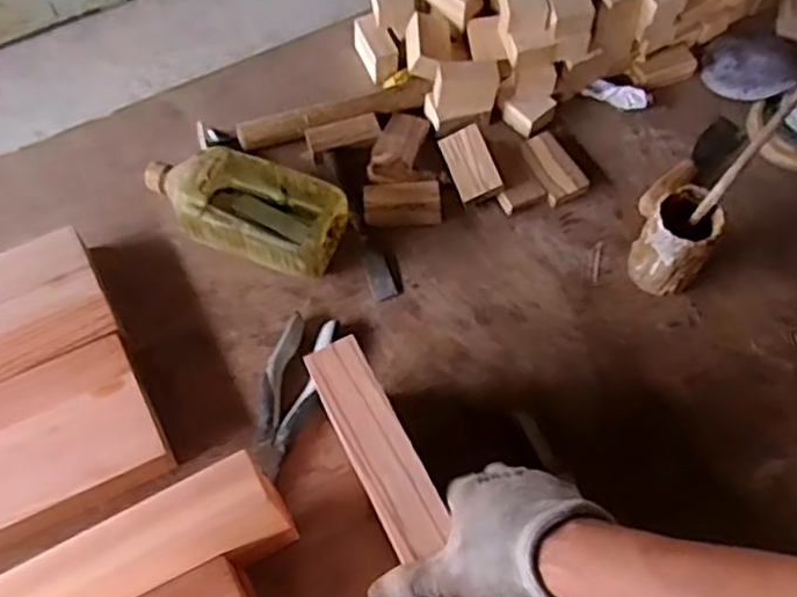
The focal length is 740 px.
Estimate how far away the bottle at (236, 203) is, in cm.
76.9
